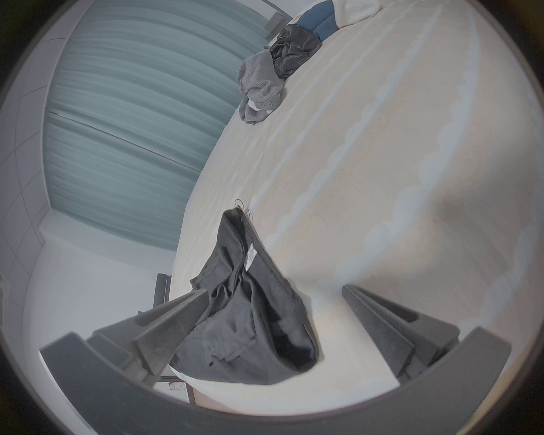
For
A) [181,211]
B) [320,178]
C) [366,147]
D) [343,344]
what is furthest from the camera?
[181,211]

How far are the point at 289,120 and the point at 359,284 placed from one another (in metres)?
0.244

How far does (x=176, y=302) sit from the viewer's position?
0.063 m

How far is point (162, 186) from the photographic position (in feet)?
4.905

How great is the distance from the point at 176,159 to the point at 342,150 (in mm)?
1739

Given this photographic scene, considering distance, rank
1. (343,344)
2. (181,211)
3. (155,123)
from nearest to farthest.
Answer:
(343,344) < (155,123) < (181,211)

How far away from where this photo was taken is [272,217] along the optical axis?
0.171 metres

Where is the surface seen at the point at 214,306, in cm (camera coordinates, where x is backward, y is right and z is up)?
(-19.2, -8.6, -13.3)

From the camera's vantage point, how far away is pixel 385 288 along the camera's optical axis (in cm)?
6.6

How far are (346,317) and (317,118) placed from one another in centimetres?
20.8

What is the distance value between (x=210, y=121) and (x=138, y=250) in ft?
7.358

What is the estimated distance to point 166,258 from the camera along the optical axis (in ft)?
6.976

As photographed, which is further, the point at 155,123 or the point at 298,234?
the point at 155,123

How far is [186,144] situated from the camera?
4.185 ft

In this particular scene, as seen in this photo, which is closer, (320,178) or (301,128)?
(320,178)

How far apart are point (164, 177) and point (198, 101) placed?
0.917m

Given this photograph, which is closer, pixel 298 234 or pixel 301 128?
pixel 298 234

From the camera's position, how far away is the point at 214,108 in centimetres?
113.6

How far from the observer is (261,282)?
14.7 centimetres

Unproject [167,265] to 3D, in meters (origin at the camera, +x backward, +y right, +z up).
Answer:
(-2.060, -1.736, -0.795)

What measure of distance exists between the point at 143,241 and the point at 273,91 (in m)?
2.812

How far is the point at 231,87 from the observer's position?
105.1 centimetres

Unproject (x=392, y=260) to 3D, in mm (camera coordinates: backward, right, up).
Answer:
(-68, 69, -24)
